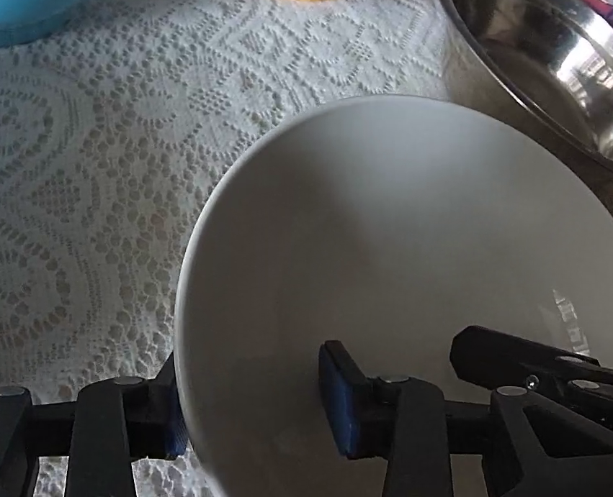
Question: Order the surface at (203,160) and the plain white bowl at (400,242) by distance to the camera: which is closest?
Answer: the plain white bowl at (400,242)

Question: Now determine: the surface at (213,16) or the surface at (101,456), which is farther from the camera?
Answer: the surface at (213,16)

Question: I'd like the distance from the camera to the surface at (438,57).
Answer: 296 mm

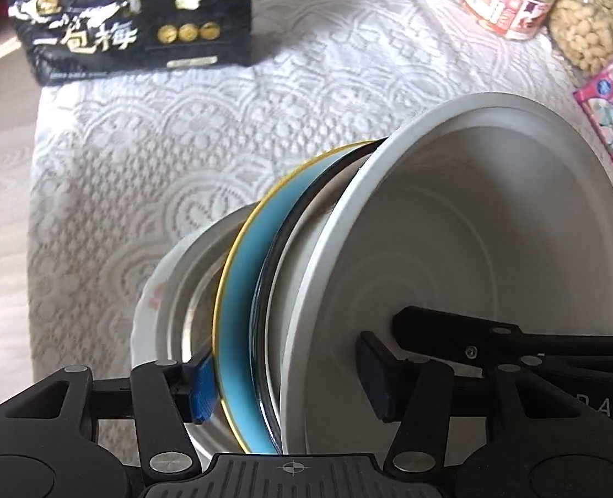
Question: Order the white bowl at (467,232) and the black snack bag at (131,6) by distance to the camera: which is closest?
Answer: the white bowl

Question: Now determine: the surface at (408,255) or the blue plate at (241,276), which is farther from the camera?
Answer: the surface at (408,255)

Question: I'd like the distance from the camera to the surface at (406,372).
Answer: 102 mm

